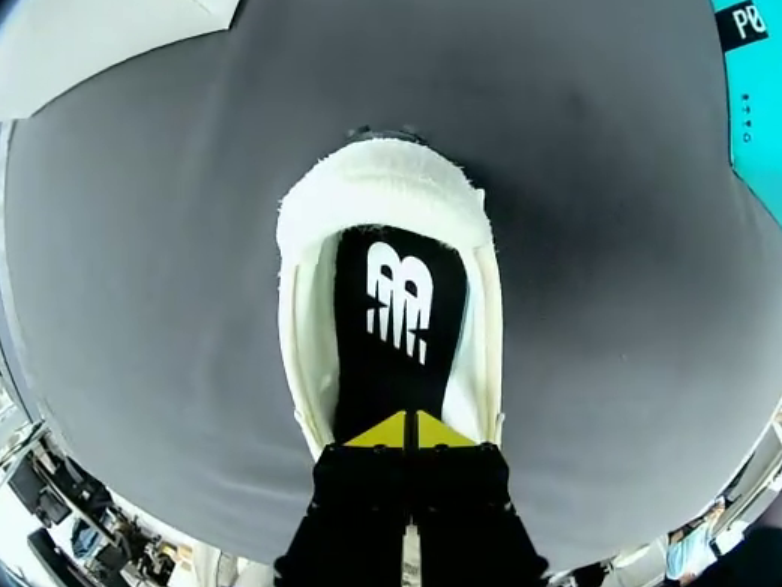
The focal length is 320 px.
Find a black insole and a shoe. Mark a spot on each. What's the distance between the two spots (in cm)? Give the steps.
Black insole: pixel (398, 281), depth ≈ 13.7 cm
Shoe: pixel (392, 322), depth ≈ 14.4 cm
Offset across the image ≈ 1.8 cm
Depth offset = 14.4 − 13.7 = 0.7 cm
Straight-line distance = √(offset across the image² + depth offset²) = √(1.8² + 0.7²) = 1.9 cm
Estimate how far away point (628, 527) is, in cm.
33.6
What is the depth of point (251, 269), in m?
0.173
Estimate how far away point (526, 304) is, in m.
0.185
